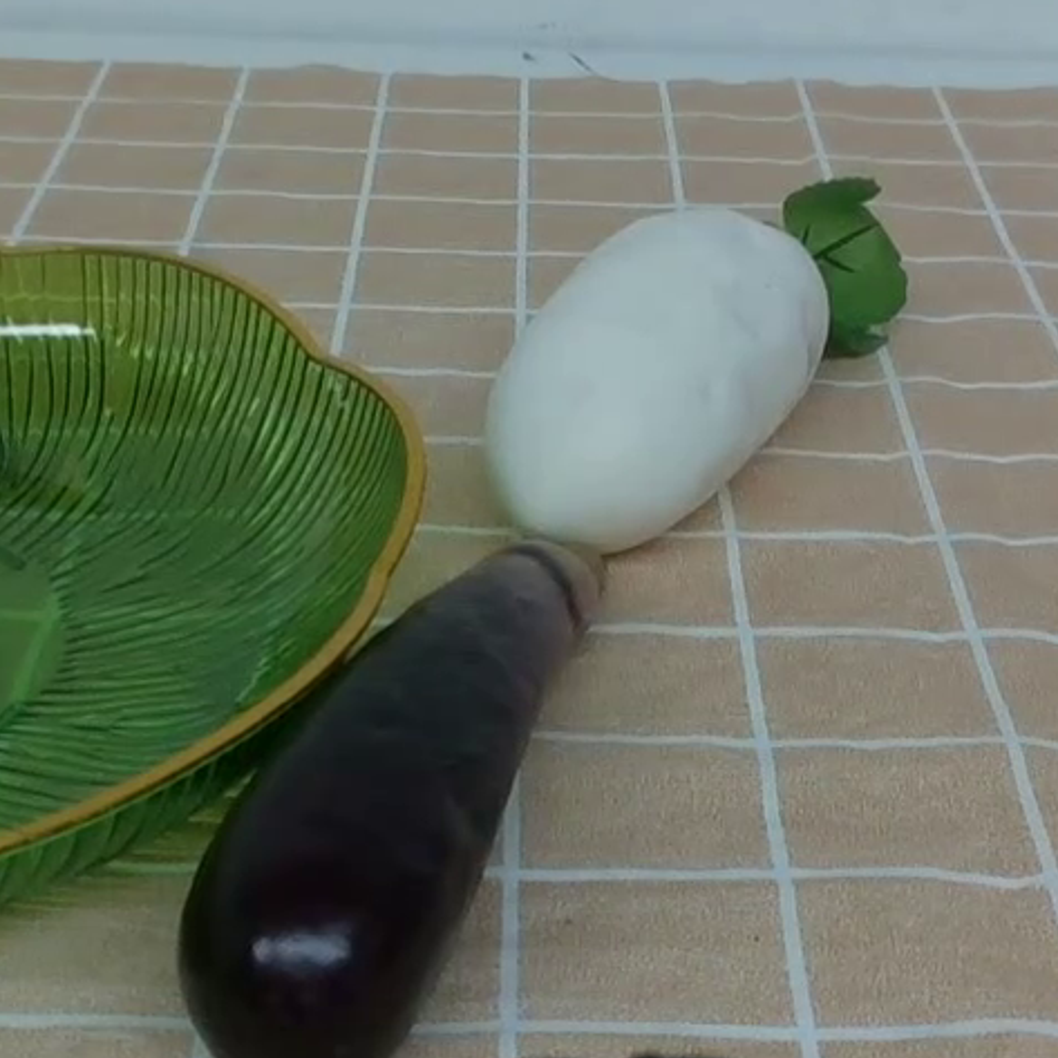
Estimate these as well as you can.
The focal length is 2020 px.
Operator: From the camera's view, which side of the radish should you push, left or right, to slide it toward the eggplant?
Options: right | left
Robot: right
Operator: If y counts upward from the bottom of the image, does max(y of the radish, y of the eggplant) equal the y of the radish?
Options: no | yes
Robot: yes
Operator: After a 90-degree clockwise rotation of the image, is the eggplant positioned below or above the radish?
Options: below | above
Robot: above
